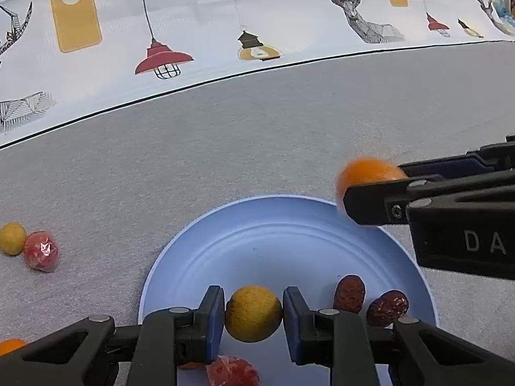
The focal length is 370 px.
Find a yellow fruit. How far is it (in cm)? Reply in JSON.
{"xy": [254, 311], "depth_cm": 14.2}
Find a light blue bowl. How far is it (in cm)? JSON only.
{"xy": [275, 242], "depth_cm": 28.1}
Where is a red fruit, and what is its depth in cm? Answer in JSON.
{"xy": [41, 251], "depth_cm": 23.9}
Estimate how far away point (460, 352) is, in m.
0.074
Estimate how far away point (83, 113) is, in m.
0.382
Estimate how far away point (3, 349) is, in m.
0.179
